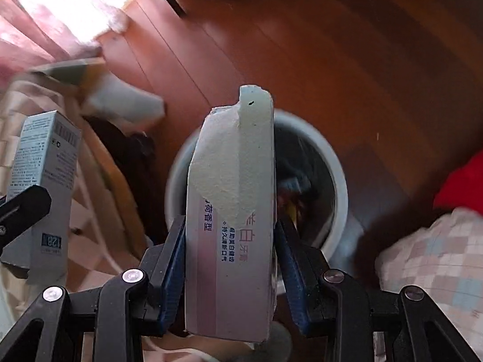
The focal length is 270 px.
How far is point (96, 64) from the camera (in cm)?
58.1
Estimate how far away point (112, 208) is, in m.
0.42
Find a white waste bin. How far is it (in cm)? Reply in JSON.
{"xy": [337, 190], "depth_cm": 31.0}
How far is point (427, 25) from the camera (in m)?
0.55
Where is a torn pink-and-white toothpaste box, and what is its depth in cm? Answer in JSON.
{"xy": [235, 230], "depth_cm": 10.3}
